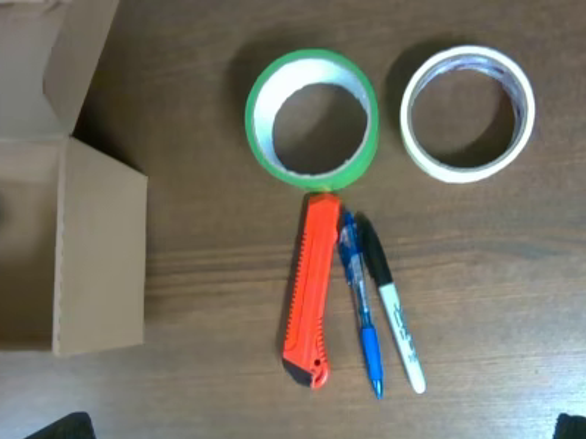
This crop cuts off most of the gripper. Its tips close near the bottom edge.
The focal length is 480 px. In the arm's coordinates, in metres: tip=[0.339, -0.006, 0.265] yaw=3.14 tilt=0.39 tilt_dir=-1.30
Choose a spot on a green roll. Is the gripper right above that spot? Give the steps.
Green roll: pixel (309, 66)
Where the gripper would land: (370, 290)
Offset right in the picture ≈ -0.042 m
Offset up in the picture ≈ 0.159 m
Picture right, in the arm's axes = (cos(yaw), sin(yaw)) = (cos(3.14), sin(3.14)) = (-1.000, 0.002)
Picture up, in the arm's axes = (-sin(yaw), cos(yaw)) = (-0.002, -1.000)
Move = offset right · picture right + offset up · picture up = -0.042 · (-1.000, 0.002) + 0.159 · (-0.002, -1.000) = (0.042, -0.159) m
New position = tip + move = (0.339, -0.006) + (0.042, -0.159) = (0.381, -0.165) m
Length of the move = √(0.042² + (-0.159)²) = 0.164 m
Lined up (within 0.02 m)? 0.164 ≥ 0.02, so no
